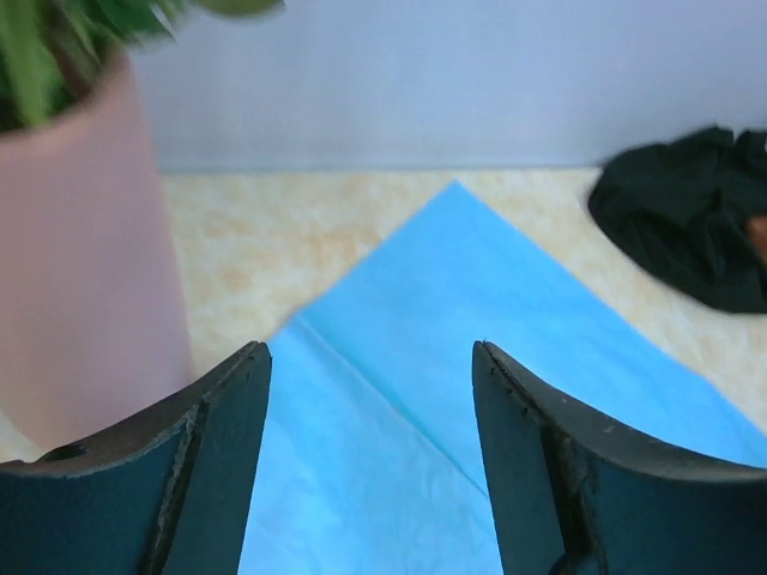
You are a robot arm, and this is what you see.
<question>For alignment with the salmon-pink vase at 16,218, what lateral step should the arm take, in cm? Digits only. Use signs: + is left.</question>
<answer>+11.0</answer>
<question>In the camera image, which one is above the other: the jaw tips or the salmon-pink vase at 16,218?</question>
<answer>the salmon-pink vase at 16,218</answer>
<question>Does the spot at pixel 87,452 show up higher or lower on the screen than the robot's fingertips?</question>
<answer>lower</answer>
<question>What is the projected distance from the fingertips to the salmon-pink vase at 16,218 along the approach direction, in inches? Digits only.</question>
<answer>1.5</answer>
